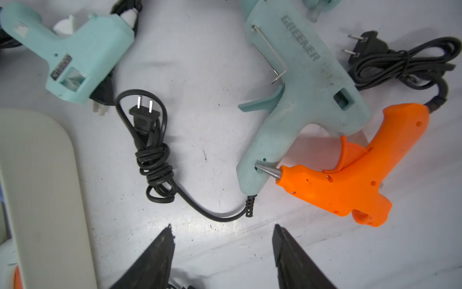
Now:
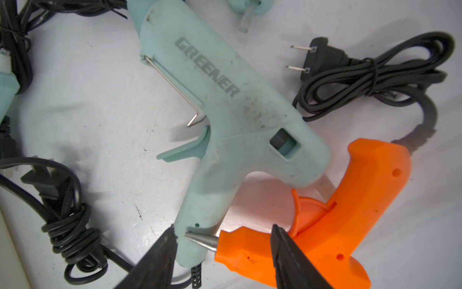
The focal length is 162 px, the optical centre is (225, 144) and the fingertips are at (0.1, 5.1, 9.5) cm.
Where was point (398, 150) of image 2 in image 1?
[422, 108]
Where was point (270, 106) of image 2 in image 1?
[338, 70]
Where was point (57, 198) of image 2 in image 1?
[147, 133]
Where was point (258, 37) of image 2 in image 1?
[322, 27]
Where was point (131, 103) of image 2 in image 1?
[213, 66]
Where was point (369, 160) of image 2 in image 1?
[400, 115]
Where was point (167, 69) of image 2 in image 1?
[267, 38]
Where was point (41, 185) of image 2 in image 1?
[142, 117]
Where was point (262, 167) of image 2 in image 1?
[320, 118]
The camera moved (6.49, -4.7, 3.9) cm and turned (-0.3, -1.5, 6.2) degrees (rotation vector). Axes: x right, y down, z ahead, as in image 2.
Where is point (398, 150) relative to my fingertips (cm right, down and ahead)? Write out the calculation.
In image 1: (422, 108)
Lens distortion: small
Corrected for the turn = (422, 108) rotated by (0.3, 1.5, -6.2) degrees = (428, 84)
Shift in y = 84 - 150 = -66 px
Pixels from centre = 84 - 144 = -60 px
Depth = (focal length * move down - pixels from centre * move ahead) / shift = (162 * (-4.7) - (-60) * 3.9) / (-66) = (-761.4 - (-234)) / (-66) = -527.4 / (-66) = 8.0 cm
Right of the camera = (x - centre x) * depth / focal length = (398 - 225) * 8.0 / 162 = 8.5 cm
Down from the camera = (y - centre y) * depth / focal length = (150 - 144) * 8.0 / 162 = 0.3 cm
From the fingertips = (right, down, depth) - fingertips = (8.5, 0.3, 8.0) - (0.1, 5.1, 9.5) = (8.4, -4.8, -1.5) cm
Between the fingers? no
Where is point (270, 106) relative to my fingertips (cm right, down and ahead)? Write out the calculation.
In image 1: (338, 70)
Lens distortion: small
Corrected for the turn = (338, 70) rotated by (0.3, 1.5, -6.2) degrees = (336, 55)
Shift in x = 336 - 270 = 66 px
Pixels from centre = 336 - 225 = 111 px
Depth = (focal length * move right - pixels from centre * move ahead) / shift = (162 * 6.49 - 111 * 3.9) / 66 = (1051.38 - 432.9) / 66 = 618.48 / 66 = 9.4 cm
Right of the camera: about 2.6 cm
Down from the camera: about -2.0 cm
From the fingertips = (right, down, depth) - fingertips = (2.6, -2.0, 9.4) - (0.1, 5.1, 9.5) = (2.5, -7.1, -0.1) cm
Between the fingers? no
